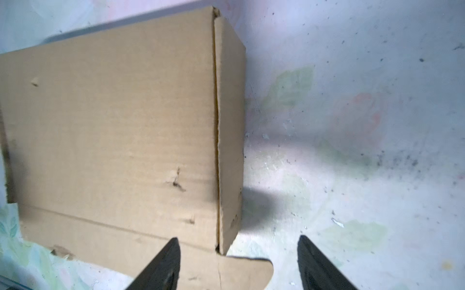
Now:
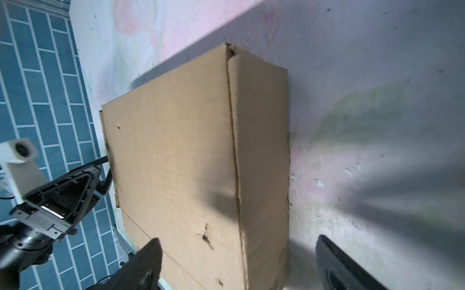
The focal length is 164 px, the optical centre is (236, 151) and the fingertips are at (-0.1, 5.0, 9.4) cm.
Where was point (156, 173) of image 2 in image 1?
[108, 131]
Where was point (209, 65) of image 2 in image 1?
[195, 20]
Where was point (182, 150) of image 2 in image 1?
[154, 98]
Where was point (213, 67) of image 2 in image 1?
[200, 22]
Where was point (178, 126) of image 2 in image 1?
[152, 74]
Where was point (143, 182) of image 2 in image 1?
[82, 147]
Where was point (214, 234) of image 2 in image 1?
[187, 175]
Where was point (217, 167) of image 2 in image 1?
[197, 109]
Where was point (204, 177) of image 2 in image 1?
[181, 120]
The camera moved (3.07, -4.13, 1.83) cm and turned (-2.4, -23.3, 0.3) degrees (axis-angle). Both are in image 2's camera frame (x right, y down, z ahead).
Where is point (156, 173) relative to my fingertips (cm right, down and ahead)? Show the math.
Match in image 1: (108, 131)
Lens distortion: small
Without the rotation = (108, 131) rotated by (2.4, 23.3, -0.3) degrees = (193, 129)
Parallax in y = 129 − 173 = -44 px
Pixels from centre = 129 − 151 = -22 px
Depth = (focal length × move down − pixels from centre × move ahead) ÷ parallax = (164 × (-4.13) − (-22) × 1.83) ÷ (-44) = (-677.32 − (-40.26)) ÷ (-44) = -637.06 ÷ (-44) = 14.5 cm
Right of the camera = (x − centre x) × depth ÷ focal length = (156 − 236) × 14.5 ÷ 164 = -7.1 cm
Down from the camera = (y − centre y) × depth ÷ focal length = (173 − 151) × 14.5 ÷ 164 = 1.9 cm
Offset = (right, down, depth) − fingertips = (-7.1, 1.9, 14.5) − (-0.1, 5.0, 9.4) = (-7.0, -3.1, 5.1) cm
Would the fingertips close on that exact spot? no
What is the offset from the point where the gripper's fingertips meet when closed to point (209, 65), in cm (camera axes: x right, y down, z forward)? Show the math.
Match in image 1: (195, 20)
Lens distortion: small
Without the rotation = (195, 20) rotated by (2.4, 23.3, -0.3) degrees = (262, 11)
Parallax in y = 11 − 65 = -54 px
Pixels from centre = 11 − 151 = -140 px
Depth = (focal length × move down − pixels from centre × move ahead) ÷ parallax = (164 × (-4.13) − (-140) × 1.83) ÷ (-54) = (-677.32 − (-256.2)) ÷ (-54) = -421.12 ÷ (-54) = 7.8 cm
Right of the camera ≈ -1.3 cm
Down from the camera ≈ -3.9 cm
Offset = (right, down, depth) − fingertips = (-1.3, -3.9, 7.8) − (-0.1, 5.0, 9.4) = (-1.2, -8.9, -1.6) cm
Would the fingertips close on that exact spot? no
